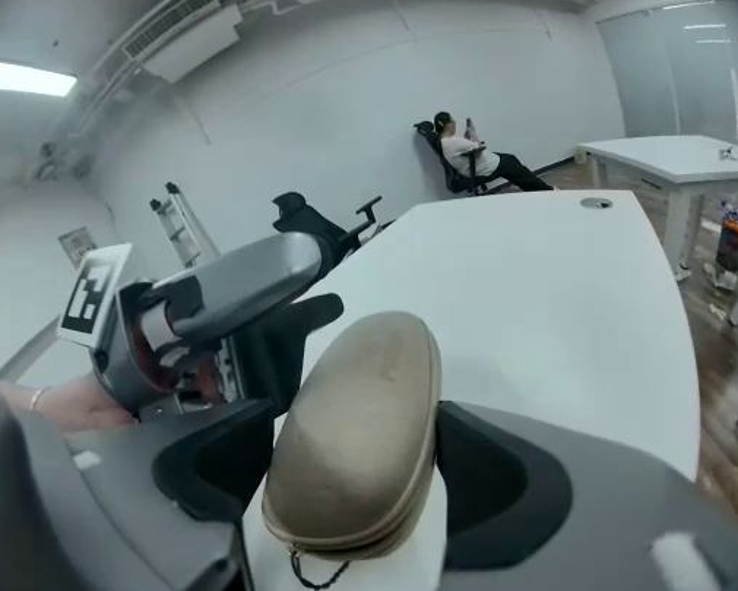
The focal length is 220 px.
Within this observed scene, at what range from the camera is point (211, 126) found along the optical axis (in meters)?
1.526

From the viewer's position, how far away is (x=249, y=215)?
80.08 inches

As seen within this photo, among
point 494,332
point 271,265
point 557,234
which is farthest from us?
point 557,234

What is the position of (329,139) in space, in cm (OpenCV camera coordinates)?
(-36.7, -151.0, 184.9)

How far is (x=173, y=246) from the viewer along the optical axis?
181.9cm

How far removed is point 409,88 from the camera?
5.611ft

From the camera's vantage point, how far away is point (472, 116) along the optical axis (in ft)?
6.272

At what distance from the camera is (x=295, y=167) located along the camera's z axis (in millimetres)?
1914

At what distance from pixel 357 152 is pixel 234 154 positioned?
122.6cm

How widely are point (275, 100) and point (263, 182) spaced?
32.35 inches

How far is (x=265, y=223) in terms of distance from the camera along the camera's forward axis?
6.912ft

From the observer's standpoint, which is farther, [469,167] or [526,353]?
[469,167]

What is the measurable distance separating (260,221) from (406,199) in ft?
5.189

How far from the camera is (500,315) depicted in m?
0.233

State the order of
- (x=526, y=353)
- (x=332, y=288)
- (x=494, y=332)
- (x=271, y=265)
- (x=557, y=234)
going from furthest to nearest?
(x=332, y=288), (x=557, y=234), (x=494, y=332), (x=526, y=353), (x=271, y=265)

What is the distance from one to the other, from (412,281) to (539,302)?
190 mm

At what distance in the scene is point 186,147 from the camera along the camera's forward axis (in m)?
1.546

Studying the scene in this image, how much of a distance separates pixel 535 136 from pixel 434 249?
3235 millimetres

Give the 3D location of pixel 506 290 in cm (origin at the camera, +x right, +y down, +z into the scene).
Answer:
(17.3, -0.6, 25.6)

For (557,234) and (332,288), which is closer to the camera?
(557,234)

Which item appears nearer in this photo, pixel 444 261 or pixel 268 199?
pixel 444 261

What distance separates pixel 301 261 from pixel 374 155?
2.365 metres

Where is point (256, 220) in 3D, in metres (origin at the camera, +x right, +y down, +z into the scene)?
(-1.172, -0.788, 2.073)
